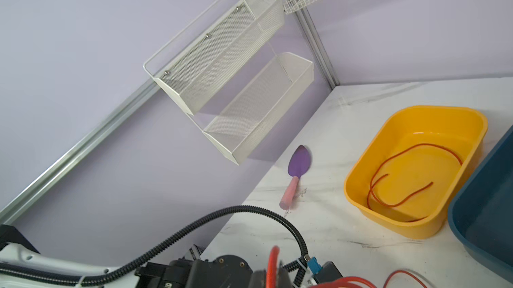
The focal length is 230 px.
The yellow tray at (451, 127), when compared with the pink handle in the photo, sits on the right.
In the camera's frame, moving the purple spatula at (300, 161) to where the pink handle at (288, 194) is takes 4 centimetres left, 7 centimetres down and 9 centimetres back.
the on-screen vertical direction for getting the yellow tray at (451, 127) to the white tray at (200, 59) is up
